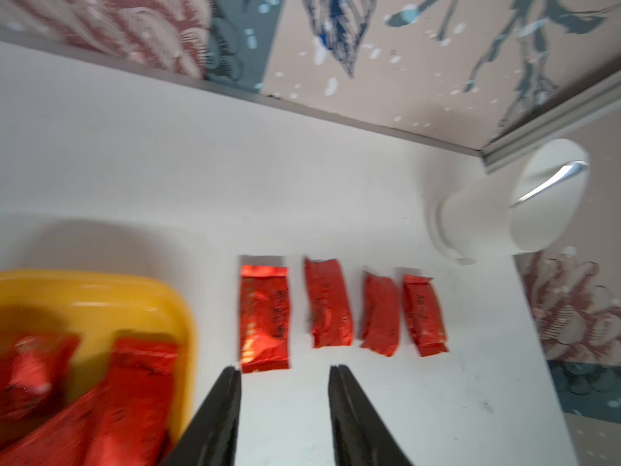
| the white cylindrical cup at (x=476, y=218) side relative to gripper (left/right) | Right |
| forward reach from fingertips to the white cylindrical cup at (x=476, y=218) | 28.0 cm |
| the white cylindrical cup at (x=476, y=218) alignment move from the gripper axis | Right 27.3 cm / down 7.1 cm |
